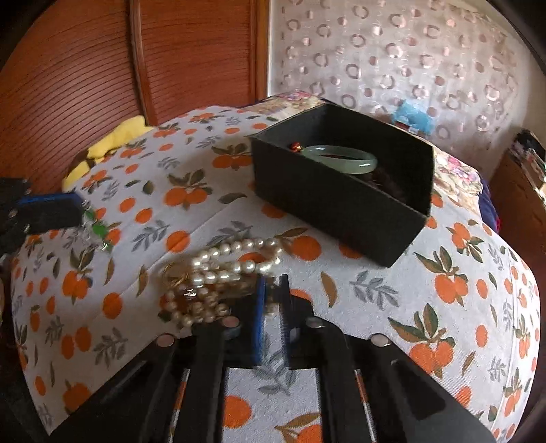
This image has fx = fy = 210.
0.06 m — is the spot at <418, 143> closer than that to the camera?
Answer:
No
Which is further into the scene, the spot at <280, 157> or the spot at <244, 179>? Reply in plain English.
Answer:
The spot at <244, 179> is the more distant one.
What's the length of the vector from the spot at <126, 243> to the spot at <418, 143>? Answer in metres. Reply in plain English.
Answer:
Somewhere around 0.288 m.
